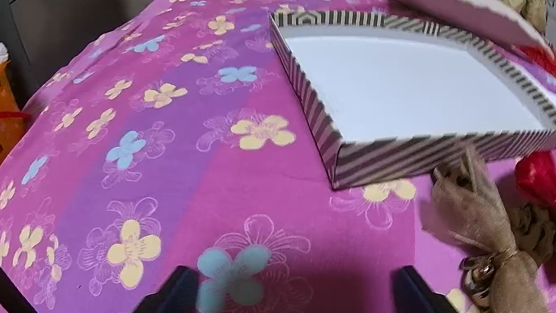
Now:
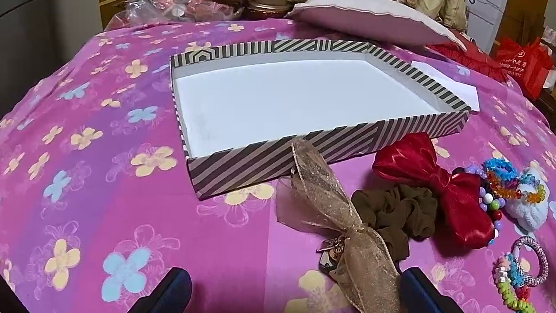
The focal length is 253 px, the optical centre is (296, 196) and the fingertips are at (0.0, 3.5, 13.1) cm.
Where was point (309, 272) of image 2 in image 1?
[452, 291]
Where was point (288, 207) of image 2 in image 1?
[433, 213]
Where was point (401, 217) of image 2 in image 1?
[534, 241]
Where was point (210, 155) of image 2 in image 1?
[371, 142]
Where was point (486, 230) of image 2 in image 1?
out of view
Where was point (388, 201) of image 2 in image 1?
[523, 221]
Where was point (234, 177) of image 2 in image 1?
[381, 169]
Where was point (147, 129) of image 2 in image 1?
[248, 92]
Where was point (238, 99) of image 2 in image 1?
[357, 72]
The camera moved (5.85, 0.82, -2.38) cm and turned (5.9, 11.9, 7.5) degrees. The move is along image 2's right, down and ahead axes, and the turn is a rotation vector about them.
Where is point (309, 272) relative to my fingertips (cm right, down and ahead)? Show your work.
Match in image 1: (452, 291)
Lens distortion: too large to triangulate
Depth by eye ≈ 14.3 cm
Right of the camera = (x − centre x) × depth ÷ focal length = (309 − 296) × 14.3 ÷ 253 = 0.7 cm
Down from the camera = (y − centre y) × depth ÷ focal length = (272 − 196) × 14.3 ÷ 253 = 4.3 cm
Offset = (right, down, depth) − fingertips = (0.7, 4.3, 14.3) − (0.0, 3.5, 13.1) = (0.7, 0.8, 1.2) cm
Between the fingers? maybe
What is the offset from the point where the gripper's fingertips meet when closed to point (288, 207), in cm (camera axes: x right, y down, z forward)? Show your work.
Match in image 1: (433, 213)
Lens distortion: too large to triangulate
Depth by eye ≈ 17.0 cm
Right of the camera = (x − centre x) × depth ÷ focal length = (288 − 296) × 17.0 ÷ 253 = -0.5 cm
Down from the camera = (y − centre y) × depth ÷ focal length = (207 − 196) × 17.0 ÷ 253 = 0.7 cm
Offset = (right, down, depth) − fingertips = (-0.5, 0.7, 17.0) − (0.0, 3.5, 13.1) = (-0.5, -2.8, 3.9) cm
Between the fingers? no
